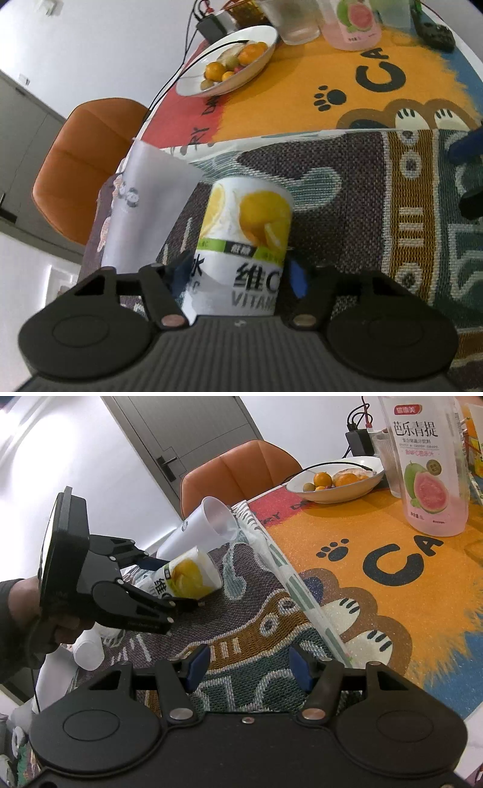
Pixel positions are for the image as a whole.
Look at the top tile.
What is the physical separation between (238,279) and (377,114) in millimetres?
202

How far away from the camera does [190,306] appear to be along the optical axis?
4.71 inches

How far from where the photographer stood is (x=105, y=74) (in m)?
0.771

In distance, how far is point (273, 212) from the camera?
13.1cm

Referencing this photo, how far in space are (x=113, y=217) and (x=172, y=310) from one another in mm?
171

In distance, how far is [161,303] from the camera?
0.069m

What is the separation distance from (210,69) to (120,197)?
256mm

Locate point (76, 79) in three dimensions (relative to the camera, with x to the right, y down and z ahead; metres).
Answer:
(-0.834, -0.632, 0.793)

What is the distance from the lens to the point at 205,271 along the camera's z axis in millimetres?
122

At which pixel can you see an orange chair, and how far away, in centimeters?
[81,162], 55.2 centimeters

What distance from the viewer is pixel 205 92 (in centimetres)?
29.8

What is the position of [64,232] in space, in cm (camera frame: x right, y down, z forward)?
(-45.0, 7.9, 44.5)

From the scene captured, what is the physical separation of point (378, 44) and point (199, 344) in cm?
37.1

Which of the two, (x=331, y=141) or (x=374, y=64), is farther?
(x=374, y=64)

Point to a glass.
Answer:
[297, 21]

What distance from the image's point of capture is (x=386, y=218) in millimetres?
136

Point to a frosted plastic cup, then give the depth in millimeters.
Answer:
[145,211], 198 millimeters

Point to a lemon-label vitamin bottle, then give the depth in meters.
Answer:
(244, 241), 0.123 meters

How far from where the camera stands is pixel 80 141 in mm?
546

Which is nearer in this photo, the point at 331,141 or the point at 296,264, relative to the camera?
the point at 296,264

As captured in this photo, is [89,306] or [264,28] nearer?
[89,306]
